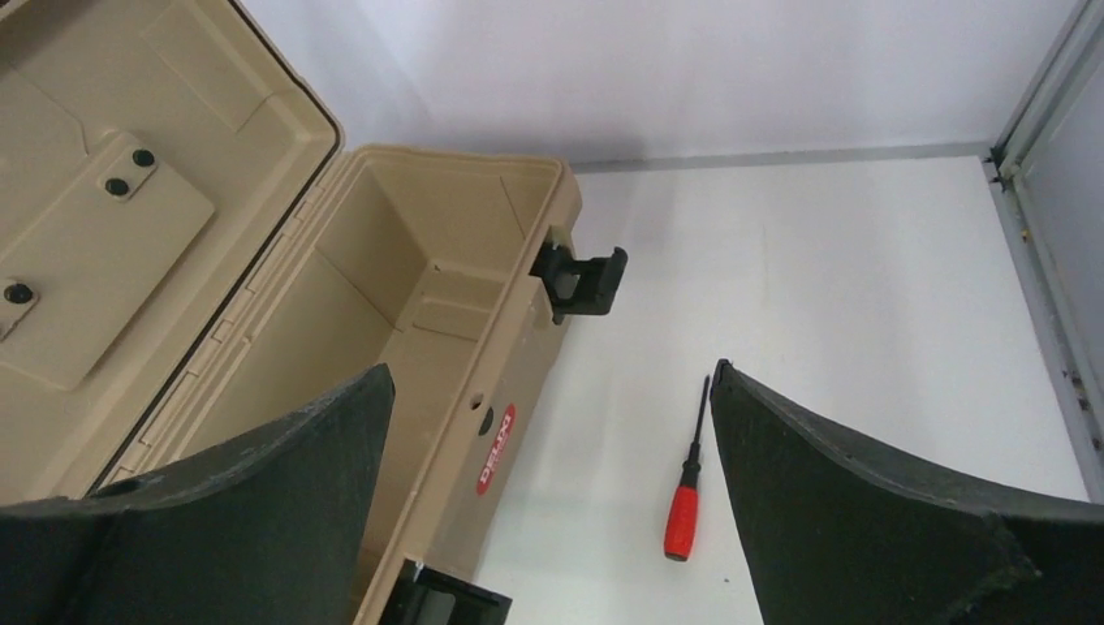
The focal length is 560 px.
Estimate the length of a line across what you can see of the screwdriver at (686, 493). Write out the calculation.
Actual size ≈ 16.7 cm
Edges: (675, 560), (706, 377)
Size in pixels = √((706 - 675)² + (560 - 377)²) = 186 px
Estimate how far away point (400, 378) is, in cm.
59.9
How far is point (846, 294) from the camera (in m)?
0.541
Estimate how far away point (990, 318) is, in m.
0.500
